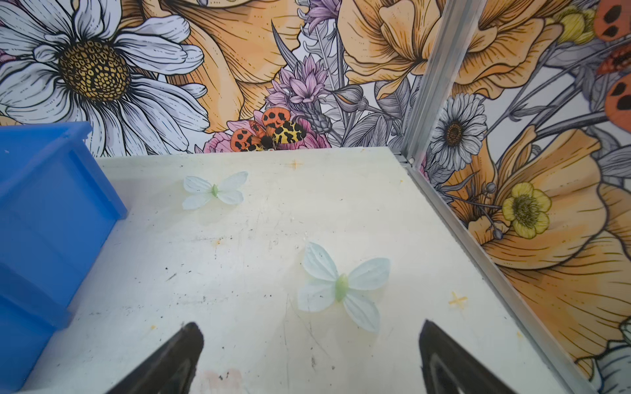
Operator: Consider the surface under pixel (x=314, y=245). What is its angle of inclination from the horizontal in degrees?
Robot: 0 degrees
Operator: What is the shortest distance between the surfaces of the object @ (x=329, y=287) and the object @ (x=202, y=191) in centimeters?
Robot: 13.2 cm
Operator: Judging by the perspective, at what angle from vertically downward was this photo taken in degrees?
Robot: 50 degrees
